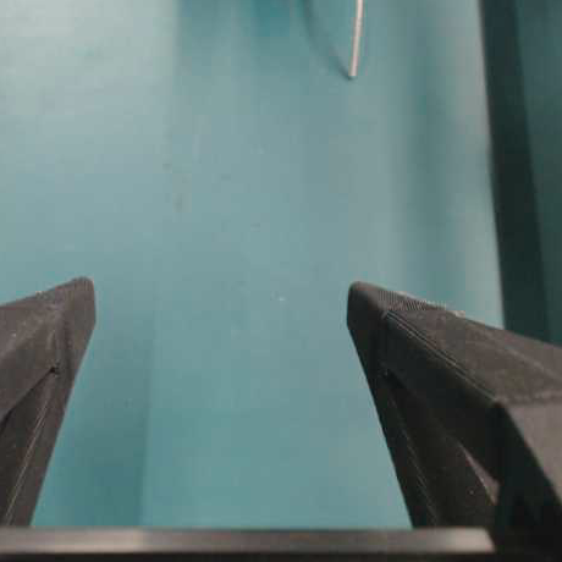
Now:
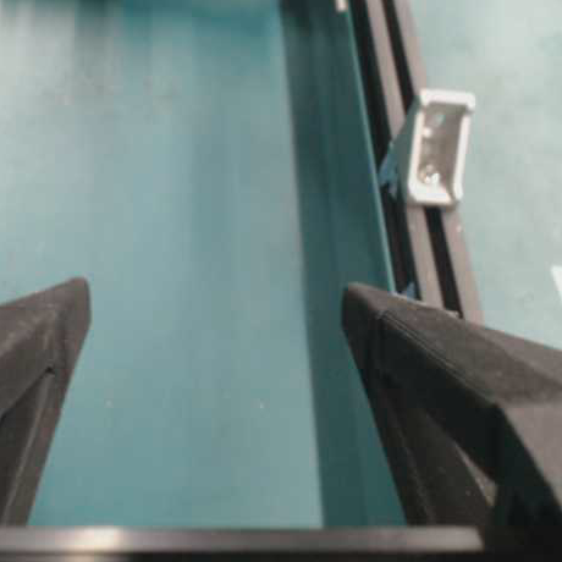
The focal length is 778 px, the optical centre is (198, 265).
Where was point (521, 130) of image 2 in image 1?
out of view
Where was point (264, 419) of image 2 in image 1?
hidden
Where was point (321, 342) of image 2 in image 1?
[512, 235]
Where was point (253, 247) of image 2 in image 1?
[435, 124]
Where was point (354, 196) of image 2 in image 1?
[551, 63]
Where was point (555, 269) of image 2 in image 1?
out of view
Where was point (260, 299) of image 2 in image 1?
[443, 186]
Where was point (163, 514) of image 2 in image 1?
[341, 419]
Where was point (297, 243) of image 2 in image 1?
[485, 120]
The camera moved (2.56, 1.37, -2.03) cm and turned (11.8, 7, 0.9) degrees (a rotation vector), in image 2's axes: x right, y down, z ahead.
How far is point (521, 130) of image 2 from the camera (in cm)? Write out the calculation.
Match in image 1: out of view, so can't triangulate
Depth by eye ≈ 34.9 cm
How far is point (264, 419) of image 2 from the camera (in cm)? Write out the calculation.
Match in image 1: hidden, so can't triangulate
Depth by eye ≈ 25.4 cm
